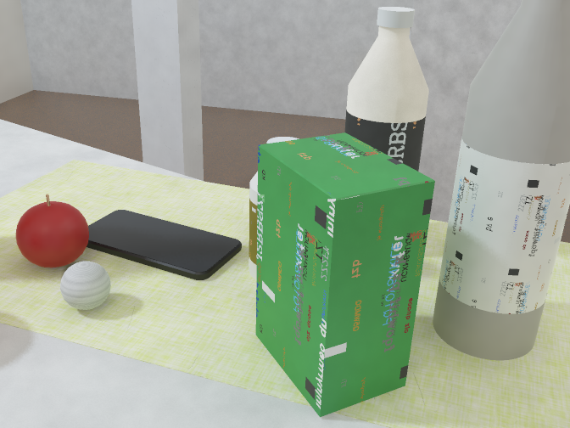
### Based on this photo, what's the distance between the ball at (85,285) and the phone at (162,244) (cm)?
11.4

### Can you tell me which is farther away, the box at (338,266) or the ball at (85,285)?
ball

### Depth check: is the phone at (162,244) in front of the spot at (359,381) from the camera's point of view? Write 1 for yes and 0 for no.
0

